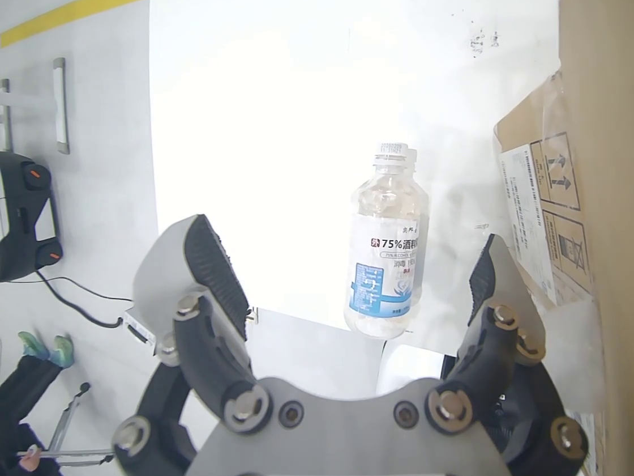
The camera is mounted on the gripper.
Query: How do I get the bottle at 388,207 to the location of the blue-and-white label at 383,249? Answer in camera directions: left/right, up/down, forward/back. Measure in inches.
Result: left by 0.2 inches, down by 1.4 inches, forward by 0.0 inches
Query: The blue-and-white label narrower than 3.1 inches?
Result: yes
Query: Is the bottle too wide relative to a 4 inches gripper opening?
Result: no
